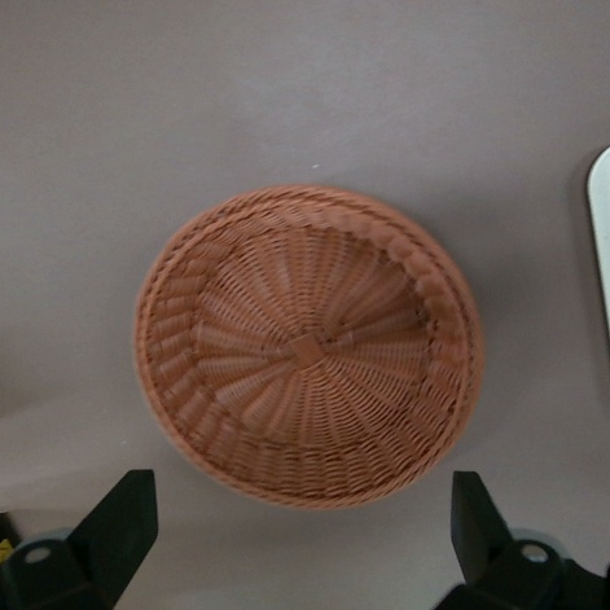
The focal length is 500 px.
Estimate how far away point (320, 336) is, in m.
0.456
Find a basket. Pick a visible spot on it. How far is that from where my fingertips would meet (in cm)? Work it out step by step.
Where the fingertips would meet: at (308, 478), depth ≈ 16.3 cm
Basket: at (308, 339), depth ≈ 45.4 cm
Forward = object depth − fingertip depth = 45.4 − 16.3 = 29.1 cm
Right of the fingertips ≈ -2.1 cm
Down from the fingertips ≈ -3.2 cm
Straight-line distance = √(forward² + right² + down²) = √(29.1² + (-2.1)² + (-3.2)²) = 29.4 cm
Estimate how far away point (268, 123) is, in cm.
41.4
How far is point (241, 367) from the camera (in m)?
0.473
